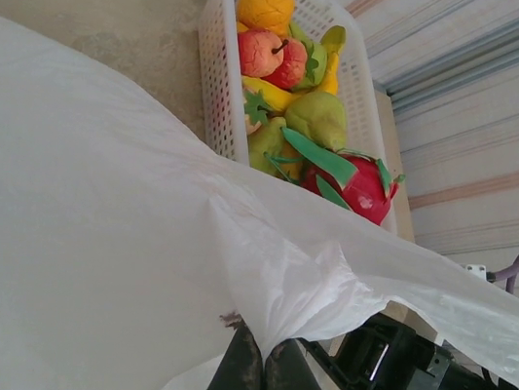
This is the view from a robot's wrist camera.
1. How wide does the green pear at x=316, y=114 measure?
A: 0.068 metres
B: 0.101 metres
A
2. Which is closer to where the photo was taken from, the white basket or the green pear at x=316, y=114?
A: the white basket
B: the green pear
B
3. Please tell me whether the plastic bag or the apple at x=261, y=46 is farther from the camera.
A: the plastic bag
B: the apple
B
